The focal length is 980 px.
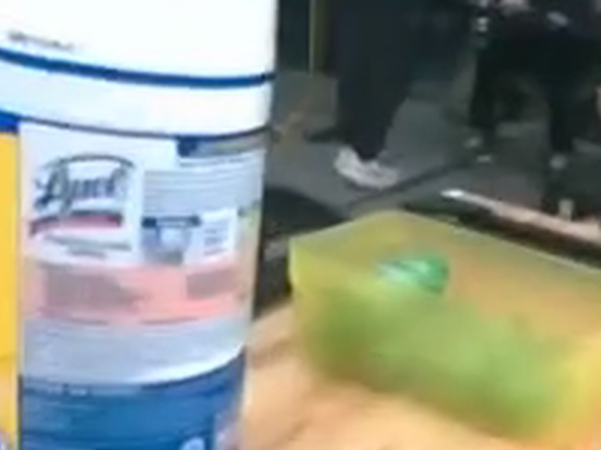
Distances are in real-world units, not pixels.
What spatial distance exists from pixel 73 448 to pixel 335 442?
0.144m

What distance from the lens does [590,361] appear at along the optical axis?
47.9 cm

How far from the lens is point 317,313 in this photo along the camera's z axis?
0.557m

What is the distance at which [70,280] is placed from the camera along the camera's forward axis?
0.362m

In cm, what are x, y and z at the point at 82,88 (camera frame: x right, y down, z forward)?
(-6.6, -4.3, 34.3)

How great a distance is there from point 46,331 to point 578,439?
281mm

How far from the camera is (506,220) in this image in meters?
0.863

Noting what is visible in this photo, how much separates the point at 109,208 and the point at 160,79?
1.85 inches

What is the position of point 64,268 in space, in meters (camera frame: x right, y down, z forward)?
(-0.077, 0.016, 0.361)

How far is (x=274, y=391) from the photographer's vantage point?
0.536 metres

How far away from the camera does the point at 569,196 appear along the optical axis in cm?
274.6

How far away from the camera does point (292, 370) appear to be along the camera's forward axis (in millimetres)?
563

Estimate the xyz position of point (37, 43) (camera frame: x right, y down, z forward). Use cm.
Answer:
(-7.8, -5.6, 34.3)

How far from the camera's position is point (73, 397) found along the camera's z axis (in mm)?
377

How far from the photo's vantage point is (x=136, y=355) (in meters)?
0.373
